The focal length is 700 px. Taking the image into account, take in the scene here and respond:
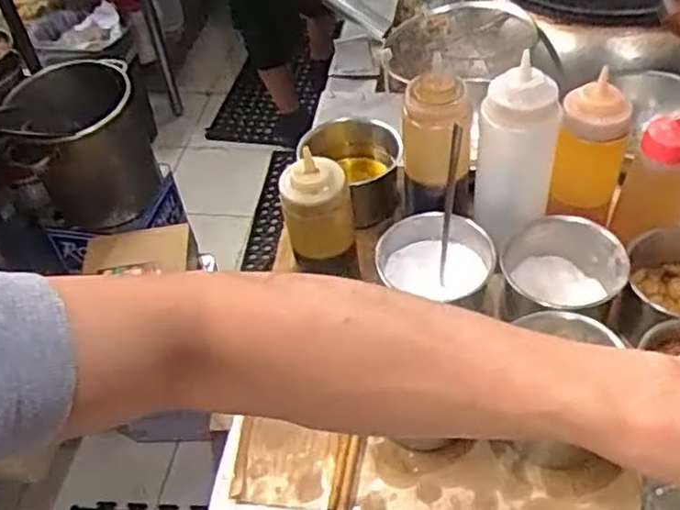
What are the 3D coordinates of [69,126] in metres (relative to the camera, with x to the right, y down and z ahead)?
(-0.496, -0.236, 1.300)

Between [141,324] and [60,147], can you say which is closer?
[141,324]

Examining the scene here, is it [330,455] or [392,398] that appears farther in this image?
[330,455]

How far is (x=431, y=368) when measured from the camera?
306 millimetres

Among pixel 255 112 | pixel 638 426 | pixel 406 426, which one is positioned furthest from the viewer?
pixel 255 112

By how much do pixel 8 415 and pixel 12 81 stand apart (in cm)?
134.8

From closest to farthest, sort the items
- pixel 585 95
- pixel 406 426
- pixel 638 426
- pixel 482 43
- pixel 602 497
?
pixel 638 426 < pixel 406 426 < pixel 602 497 < pixel 585 95 < pixel 482 43

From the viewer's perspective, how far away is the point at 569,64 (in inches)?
41.53

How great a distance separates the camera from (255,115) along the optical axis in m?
2.198

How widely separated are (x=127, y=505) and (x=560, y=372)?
1.380m

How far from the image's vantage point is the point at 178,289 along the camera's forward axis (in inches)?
12.40

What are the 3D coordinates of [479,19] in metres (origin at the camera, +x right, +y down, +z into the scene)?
(0.226, -0.381, 1.134)

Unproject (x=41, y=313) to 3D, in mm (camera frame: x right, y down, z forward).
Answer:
(-117, 23, 280)

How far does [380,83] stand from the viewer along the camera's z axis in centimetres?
104.9

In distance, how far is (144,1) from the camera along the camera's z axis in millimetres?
2045

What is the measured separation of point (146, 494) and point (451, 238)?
1056 millimetres

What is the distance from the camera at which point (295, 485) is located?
0.664 metres

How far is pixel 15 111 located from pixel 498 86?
0.965 meters

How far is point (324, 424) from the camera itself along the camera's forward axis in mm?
337

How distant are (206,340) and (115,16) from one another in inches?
71.94

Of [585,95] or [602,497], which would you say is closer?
[602,497]

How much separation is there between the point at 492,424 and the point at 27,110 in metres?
1.240

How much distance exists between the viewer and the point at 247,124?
2.196 metres
